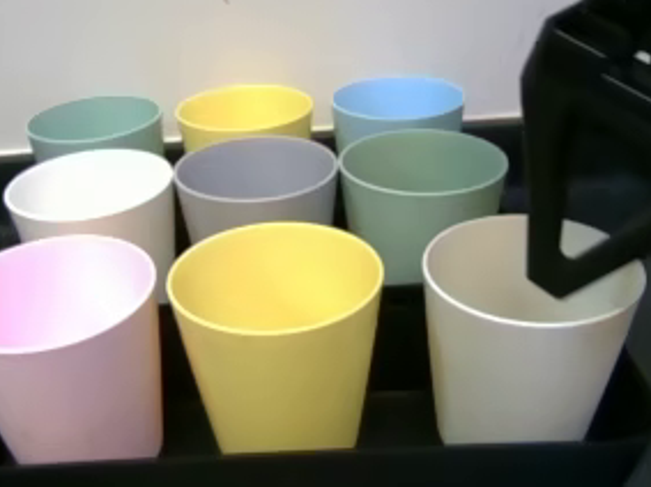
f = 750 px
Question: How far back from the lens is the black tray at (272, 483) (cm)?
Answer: 25.3 cm

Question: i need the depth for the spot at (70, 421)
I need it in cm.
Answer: 24.5 cm

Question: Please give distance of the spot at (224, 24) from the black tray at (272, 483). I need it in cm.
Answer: 29.4 cm

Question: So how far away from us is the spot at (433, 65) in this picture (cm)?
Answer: 47.9 cm

